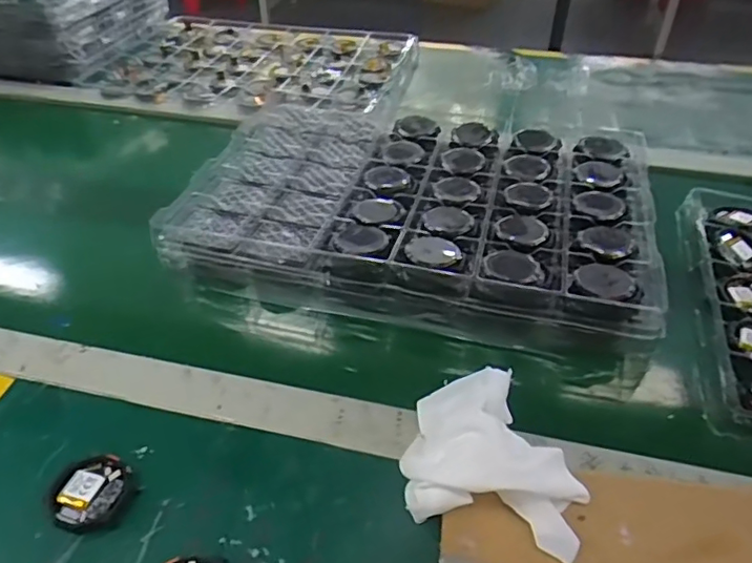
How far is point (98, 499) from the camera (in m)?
0.38
